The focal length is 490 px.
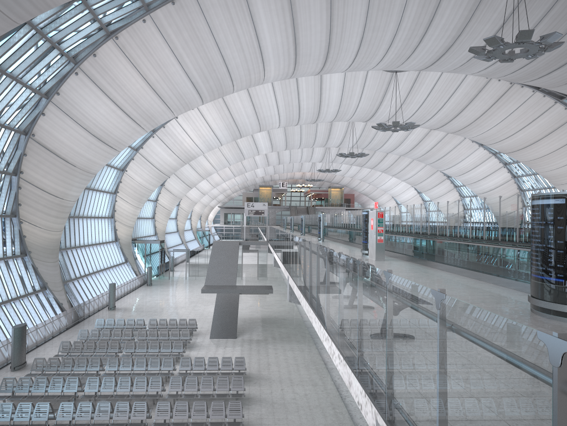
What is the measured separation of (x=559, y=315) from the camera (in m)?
7.12

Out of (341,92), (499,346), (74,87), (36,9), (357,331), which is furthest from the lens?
(341,92)

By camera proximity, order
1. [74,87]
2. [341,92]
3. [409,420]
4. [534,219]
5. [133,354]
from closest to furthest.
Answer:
[409,420]
[534,219]
[133,354]
[74,87]
[341,92]

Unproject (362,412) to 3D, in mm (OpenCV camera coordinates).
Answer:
(684, 1726, 4258)

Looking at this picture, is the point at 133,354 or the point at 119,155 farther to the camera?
the point at 119,155

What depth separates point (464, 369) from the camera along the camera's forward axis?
2.19 meters

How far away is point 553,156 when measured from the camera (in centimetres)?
4875

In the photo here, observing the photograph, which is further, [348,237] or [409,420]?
[348,237]

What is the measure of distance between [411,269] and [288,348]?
464 inches

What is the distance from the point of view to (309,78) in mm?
42295

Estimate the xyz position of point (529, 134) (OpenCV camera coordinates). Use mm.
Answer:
(23760, -7564, 47404)

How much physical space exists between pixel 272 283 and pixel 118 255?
15.1 meters

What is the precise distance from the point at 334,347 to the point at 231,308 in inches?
957

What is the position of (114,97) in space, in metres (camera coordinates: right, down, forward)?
(-9.14, -6.24, 26.53)

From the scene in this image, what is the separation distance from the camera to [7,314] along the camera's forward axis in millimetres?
24342

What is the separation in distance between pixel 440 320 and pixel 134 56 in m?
25.6

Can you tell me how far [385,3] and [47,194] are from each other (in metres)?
21.5

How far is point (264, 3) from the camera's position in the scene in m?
24.8

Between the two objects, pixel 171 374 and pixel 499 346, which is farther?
pixel 171 374

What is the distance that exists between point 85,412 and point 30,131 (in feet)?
52.8

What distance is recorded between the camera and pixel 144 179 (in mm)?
46203

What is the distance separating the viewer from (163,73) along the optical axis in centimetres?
2664

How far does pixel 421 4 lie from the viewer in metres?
26.1
